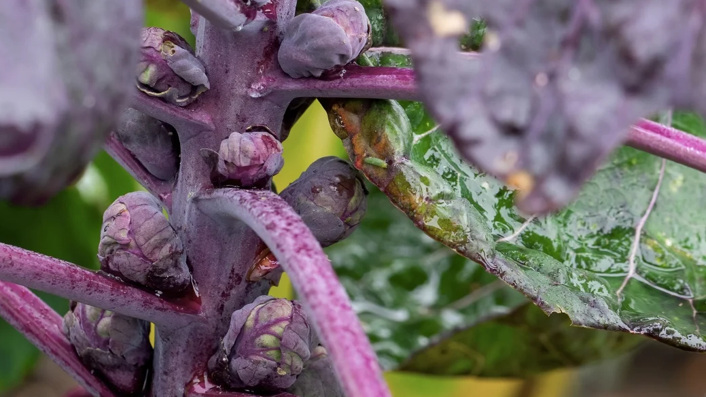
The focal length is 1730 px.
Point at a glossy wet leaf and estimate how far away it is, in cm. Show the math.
Pixel: (450, 306)
Endpoints: (328, 250), (622, 351)
Apparent size = √((622 - 328)² + (351 - 250)²) = 311 px
True size ≈ 10.9 cm
Distance from the camera = focal length × true size / apparent size = 1730 × 10.9 / 311 = 60.6 cm
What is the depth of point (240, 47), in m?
0.437
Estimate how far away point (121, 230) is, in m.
0.430
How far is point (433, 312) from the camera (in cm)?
60.7
